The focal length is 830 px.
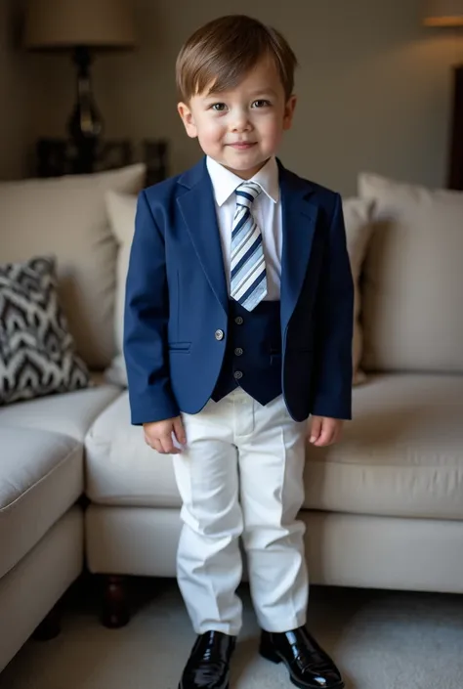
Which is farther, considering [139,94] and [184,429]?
[139,94]

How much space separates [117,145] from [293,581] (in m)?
2.04

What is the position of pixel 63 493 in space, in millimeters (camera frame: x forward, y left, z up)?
(1586, 322, -285)

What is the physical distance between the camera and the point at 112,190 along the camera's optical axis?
2160 millimetres

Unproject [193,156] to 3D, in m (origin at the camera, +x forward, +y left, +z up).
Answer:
(3.34, 0.15, 0.76)

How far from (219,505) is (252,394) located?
0.76ft

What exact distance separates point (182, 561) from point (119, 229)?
90 centimetres

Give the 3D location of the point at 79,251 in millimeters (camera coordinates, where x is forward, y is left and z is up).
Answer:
(2111, 389, 237)

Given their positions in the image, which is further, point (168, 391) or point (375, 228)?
point (375, 228)

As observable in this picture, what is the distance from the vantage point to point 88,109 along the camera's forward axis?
303 cm

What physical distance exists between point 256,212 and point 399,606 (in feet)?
3.13

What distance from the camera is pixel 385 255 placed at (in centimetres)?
204

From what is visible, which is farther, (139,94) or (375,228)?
(139,94)

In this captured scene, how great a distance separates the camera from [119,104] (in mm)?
3326

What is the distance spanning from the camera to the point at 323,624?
1743mm

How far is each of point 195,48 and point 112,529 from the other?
947 millimetres

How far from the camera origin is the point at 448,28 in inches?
127

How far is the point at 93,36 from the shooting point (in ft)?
8.94

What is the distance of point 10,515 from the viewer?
1.36m

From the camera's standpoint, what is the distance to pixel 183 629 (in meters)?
1.72

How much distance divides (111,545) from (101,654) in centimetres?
21

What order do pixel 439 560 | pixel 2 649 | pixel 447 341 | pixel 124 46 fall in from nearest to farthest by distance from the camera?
pixel 2 649
pixel 439 560
pixel 447 341
pixel 124 46

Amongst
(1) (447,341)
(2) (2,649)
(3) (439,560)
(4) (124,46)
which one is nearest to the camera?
(2) (2,649)
